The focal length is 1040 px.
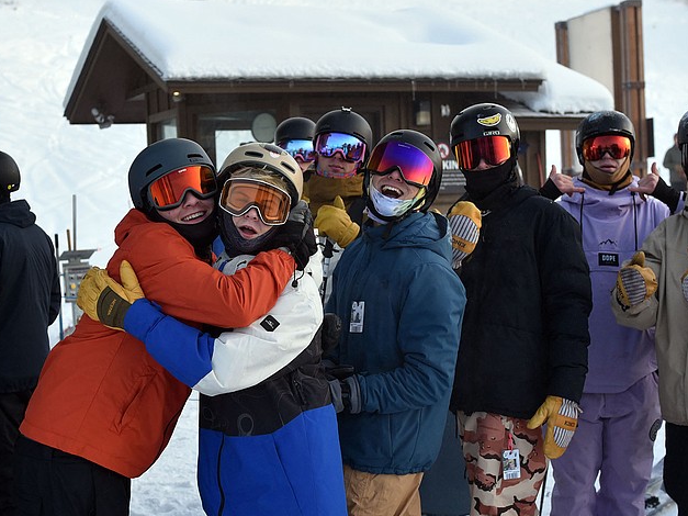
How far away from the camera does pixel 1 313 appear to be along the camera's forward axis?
5.59 meters

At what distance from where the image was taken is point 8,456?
18.5ft

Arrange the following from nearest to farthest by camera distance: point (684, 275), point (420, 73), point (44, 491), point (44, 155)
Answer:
point (44, 491)
point (684, 275)
point (420, 73)
point (44, 155)

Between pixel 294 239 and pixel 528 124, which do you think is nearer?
pixel 294 239

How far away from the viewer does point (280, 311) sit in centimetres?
316

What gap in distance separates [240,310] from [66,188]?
85.5 ft

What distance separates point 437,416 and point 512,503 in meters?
0.55

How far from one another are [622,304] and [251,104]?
688cm

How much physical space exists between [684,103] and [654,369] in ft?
126

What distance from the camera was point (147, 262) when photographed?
320 cm

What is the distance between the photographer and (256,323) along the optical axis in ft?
10.3

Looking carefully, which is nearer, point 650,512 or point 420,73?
point 650,512

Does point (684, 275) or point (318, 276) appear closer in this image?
point (318, 276)

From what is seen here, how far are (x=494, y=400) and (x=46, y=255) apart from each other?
289 cm

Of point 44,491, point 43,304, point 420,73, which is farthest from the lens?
point 420,73

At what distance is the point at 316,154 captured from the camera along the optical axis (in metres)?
5.41

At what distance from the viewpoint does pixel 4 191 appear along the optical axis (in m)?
5.60

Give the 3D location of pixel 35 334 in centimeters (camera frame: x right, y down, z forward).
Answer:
(-169, 42, 566)

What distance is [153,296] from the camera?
3157 millimetres

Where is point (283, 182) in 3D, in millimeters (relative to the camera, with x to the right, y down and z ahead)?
(-190, -237, 3282)

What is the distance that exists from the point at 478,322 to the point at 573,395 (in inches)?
19.0

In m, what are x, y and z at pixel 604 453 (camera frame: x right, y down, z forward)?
(1.22, 0.92, 4.83)

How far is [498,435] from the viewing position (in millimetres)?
4085
